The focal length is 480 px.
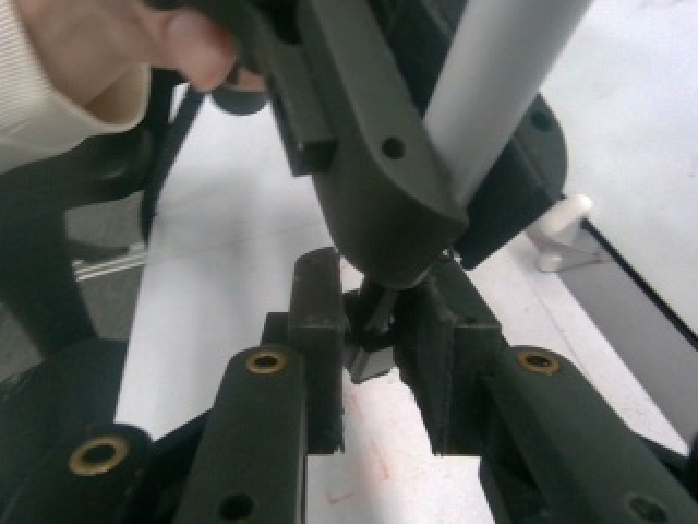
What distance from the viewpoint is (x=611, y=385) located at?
18.8 cm

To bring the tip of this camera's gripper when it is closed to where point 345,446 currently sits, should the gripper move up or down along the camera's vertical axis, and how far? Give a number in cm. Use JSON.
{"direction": "down", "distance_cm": 6.7}

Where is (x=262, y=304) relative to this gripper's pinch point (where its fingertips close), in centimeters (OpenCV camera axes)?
(-5.0, 1.6, 13.5)

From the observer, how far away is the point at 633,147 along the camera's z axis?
204 millimetres

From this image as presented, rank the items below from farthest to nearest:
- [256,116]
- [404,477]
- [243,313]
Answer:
[256,116] → [243,313] → [404,477]

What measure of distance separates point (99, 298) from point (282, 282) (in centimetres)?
130.5

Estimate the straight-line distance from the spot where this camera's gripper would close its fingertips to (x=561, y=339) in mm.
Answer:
129

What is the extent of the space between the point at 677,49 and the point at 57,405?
422 mm

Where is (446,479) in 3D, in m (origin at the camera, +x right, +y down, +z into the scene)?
(0.035, 0.079, 0.174)

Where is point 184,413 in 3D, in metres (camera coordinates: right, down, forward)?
(-0.074, 0.068, 0.210)

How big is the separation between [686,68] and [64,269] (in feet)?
1.486

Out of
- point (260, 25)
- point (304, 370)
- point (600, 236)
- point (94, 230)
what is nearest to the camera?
point (304, 370)

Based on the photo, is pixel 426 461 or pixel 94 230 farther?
pixel 94 230

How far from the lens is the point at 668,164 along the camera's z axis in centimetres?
18.9

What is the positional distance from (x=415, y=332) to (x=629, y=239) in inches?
5.66

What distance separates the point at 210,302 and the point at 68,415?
16.9 cm

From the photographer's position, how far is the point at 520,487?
6.3cm

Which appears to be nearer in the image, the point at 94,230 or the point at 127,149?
the point at 127,149

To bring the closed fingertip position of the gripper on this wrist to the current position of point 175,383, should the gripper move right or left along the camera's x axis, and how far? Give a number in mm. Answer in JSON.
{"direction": "left", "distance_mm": 87}

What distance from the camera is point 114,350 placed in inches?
14.72

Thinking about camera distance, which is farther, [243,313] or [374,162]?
[243,313]

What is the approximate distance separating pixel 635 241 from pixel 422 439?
114mm

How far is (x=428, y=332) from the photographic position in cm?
8.1

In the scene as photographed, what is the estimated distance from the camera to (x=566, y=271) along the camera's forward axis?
0.753 feet

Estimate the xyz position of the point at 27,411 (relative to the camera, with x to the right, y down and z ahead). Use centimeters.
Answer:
(-23.7, 11.0, 33.7)

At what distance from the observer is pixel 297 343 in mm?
77

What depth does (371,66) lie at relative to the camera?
0.273ft
